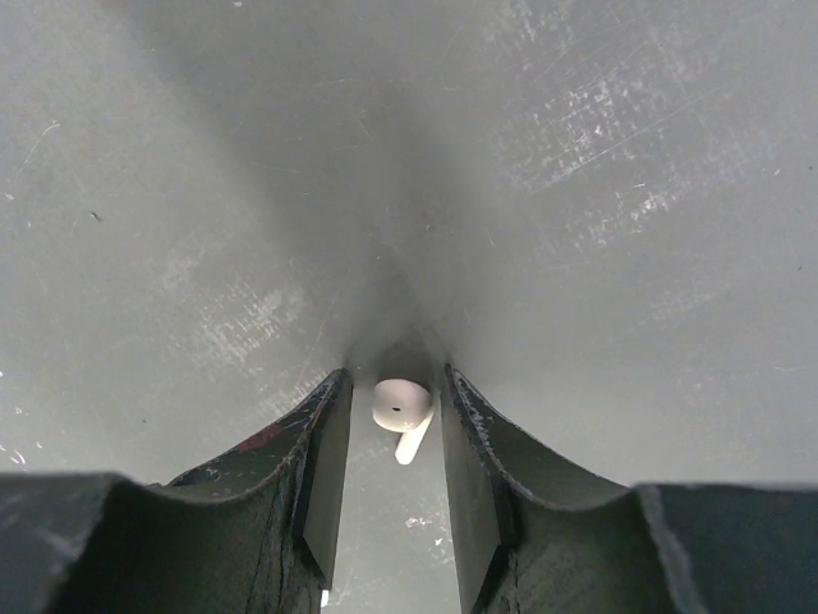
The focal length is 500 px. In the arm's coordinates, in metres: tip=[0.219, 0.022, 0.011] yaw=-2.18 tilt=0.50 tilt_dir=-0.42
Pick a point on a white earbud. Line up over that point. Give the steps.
White earbud: pixel (401, 409)
Where the gripper would land: (396, 379)
Offset right in the picture ≈ 0.002 m
Offset up in the picture ≈ -0.007 m
Picture right, in the arm's axes = (cos(yaw), sin(yaw)) = (cos(-2.18), sin(-2.18)) = (-0.572, -0.820)
Picture up, in the arm's axes = (-sin(yaw), cos(yaw)) = (0.820, -0.572)
Move = offset right × picture right + offset up × picture up = 0.002 × (-0.572, -0.820) + (-0.007) × (0.820, -0.572) = (-0.007, 0.002) m
Target = tip + move = (0.219, 0.022) + (-0.007, 0.002) = (0.212, 0.024) m
Distance to move = √((-0.007)² + 0.002²) = 0.007 m
Already lined up (within 0.02 m)? 0.007 < 0.02, so yes
